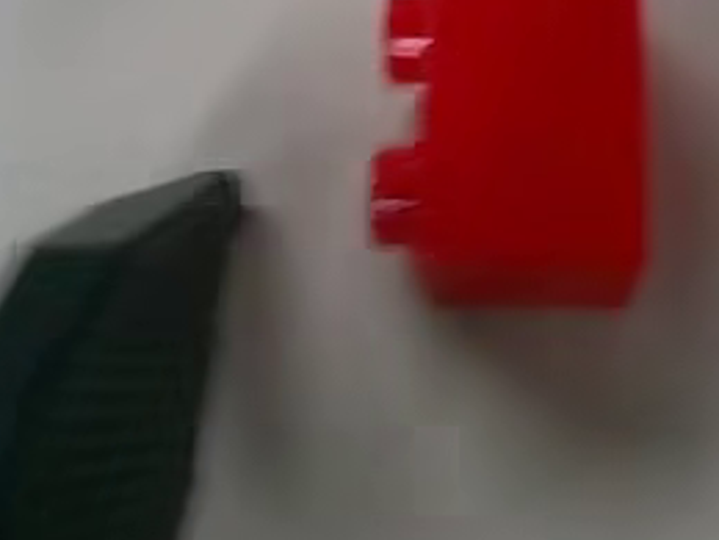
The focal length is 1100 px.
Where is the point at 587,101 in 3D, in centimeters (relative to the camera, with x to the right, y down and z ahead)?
(1.9, -1.4, 8.9)

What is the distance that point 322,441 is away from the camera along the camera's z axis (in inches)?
4.07

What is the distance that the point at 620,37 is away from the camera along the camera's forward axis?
0.294ft

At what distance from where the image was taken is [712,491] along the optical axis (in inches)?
3.80

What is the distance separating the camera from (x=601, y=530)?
98mm

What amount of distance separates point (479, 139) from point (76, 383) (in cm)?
3.7

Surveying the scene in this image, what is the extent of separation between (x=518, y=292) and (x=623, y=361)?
0.042 feet

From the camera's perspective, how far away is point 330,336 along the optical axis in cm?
10.6

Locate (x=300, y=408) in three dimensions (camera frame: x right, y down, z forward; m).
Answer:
(-0.005, 0.012, 0.105)

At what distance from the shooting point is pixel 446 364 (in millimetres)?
104

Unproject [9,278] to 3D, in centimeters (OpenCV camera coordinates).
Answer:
(-2.3, 0.0, 7.8)

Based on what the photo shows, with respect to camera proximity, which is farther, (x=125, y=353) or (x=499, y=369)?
(x=499, y=369)

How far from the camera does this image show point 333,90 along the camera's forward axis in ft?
0.369

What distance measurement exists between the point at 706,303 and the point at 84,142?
2.51 inches

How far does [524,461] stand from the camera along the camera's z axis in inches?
3.96

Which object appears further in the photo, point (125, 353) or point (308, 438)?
point (308, 438)

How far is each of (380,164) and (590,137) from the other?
0.018 m

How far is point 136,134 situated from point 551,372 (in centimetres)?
4.8

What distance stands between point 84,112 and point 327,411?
1.58 inches

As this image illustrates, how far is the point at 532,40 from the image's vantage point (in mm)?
91
